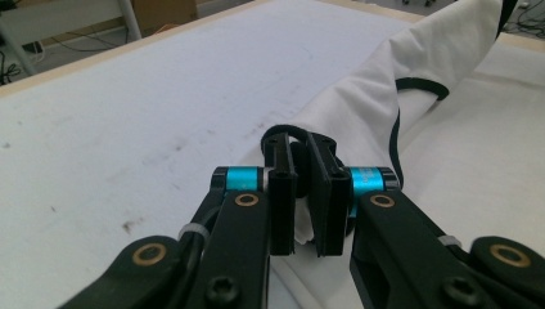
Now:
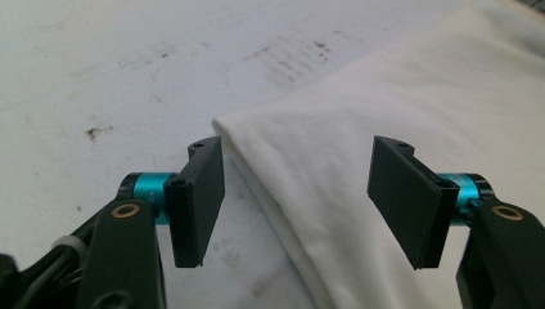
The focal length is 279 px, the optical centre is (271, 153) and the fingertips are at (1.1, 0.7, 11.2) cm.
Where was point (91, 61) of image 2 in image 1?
[122, 164]
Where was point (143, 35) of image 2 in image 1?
[160, 135]
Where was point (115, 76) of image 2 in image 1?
[141, 174]
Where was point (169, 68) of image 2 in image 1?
[183, 159]
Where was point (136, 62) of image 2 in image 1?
[157, 159]
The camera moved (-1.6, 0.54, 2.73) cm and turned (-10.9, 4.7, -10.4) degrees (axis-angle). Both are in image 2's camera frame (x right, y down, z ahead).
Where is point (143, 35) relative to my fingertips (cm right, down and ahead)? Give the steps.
Match in image 1: (160, 135)
Lens distortion: small
With the camera's turn undone = (160, 135) rotated by (10.9, -4.7, 10.4) degrees = (138, 55)
Disparity in y = 55 - 35 = 20 px
Pixels from centre = 55 - 153 = -98 px
Depth = (focal length × move down - pixels from centre × move ahead) / disparity = (279 × 0.54 - (-98) × 2.73) / 20 = (150.66 - (-267.54)) / 20 = 418.2 / 20 = 20.9 cm
Right of the camera = (x - centre x) × depth / focal length = (143 - 271) × 20.9 / 279 = -9.6 cm
Down from the camera = (y - centre y) × depth / focal length = (35 - 153) × 20.9 / 279 = -8.8 cm
From the fingertips = (right, down, depth) - fingertips = (-9.6, -8.8, 20.9) - (1.1, 0.7, 11.2) = (-10.7, -9.5, 9.7) cm
Between the fingers? no
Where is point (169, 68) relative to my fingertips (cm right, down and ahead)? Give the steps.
Match in image 1: (183, 159)
Lens distortion: small
With the camera's turn undone = (183, 159) rotated by (10.9, -4.7, 10.4) degrees = (160, 86)
Disparity in y = 86 - 68 = 18 px
Pixels from centre = 86 - 153 = -67 px
Depth = (focal length × move down - pixels from centre × move ahead) / disparity = (279 × 0.54 - (-67) × 2.73) / 18 = (150.66 - (-182.91)) / 18 = 333.57 / 18 = 18.5 cm
Right of the camera = (x - centre x) × depth / focal length = (169 - 271) × 18.5 / 279 = -6.8 cm
Down from the camera = (y - centre y) × depth / focal length = (68 - 153) × 18.5 / 279 = -5.6 cm
From the fingertips = (right, down, depth) - fingertips = (-6.8, -5.6, 18.5) - (1.1, 0.7, 11.2) = (-7.9, -6.3, 7.3) cm
Between the fingers? no
